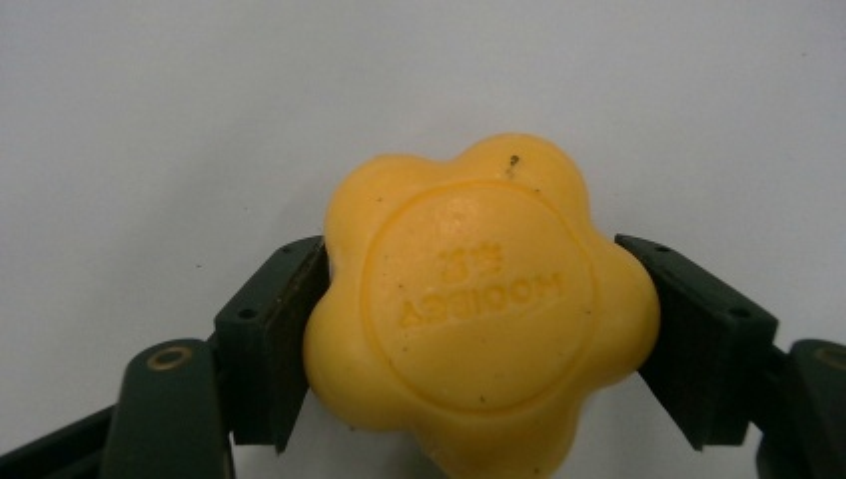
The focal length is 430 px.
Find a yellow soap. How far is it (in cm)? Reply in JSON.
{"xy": [485, 314], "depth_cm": 6.3}
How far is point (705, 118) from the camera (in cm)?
11.5
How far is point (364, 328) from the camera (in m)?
0.06
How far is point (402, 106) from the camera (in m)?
0.12
